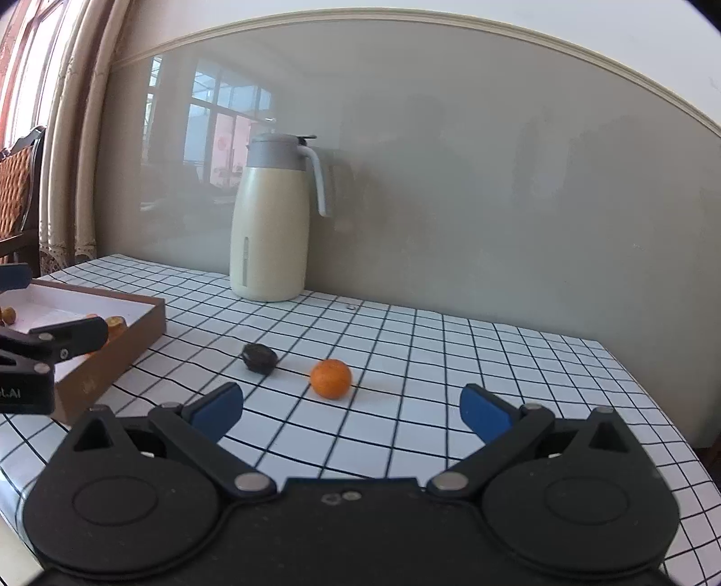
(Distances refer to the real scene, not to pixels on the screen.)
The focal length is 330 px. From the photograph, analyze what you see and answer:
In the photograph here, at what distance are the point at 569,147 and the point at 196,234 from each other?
29.96 inches

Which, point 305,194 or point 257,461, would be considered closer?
point 257,461

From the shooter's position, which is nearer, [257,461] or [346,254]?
[257,461]

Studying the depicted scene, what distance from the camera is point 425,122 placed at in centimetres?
50.4

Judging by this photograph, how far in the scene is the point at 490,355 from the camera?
1.443 ft

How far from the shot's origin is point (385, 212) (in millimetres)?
566

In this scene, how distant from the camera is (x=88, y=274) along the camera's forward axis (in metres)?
0.544

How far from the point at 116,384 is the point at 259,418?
15.9 centimetres

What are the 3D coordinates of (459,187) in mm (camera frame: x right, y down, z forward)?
(181, -203, 525)

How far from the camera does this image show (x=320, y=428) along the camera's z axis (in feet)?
0.904

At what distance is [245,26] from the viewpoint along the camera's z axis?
503 mm

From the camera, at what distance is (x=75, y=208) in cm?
62.6

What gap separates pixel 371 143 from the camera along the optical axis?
53.5cm

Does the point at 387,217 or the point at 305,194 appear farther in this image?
the point at 387,217

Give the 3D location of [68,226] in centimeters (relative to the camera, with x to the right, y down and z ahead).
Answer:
(-75.0, -21.4, 63.1)

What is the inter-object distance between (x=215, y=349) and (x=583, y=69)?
77.3 centimetres

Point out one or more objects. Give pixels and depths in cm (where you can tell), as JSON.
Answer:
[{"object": "orange mandarin", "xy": [330, 378], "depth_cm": 30.7}, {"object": "wooden chair", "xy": [18, 189]}]

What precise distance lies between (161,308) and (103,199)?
0.626 metres
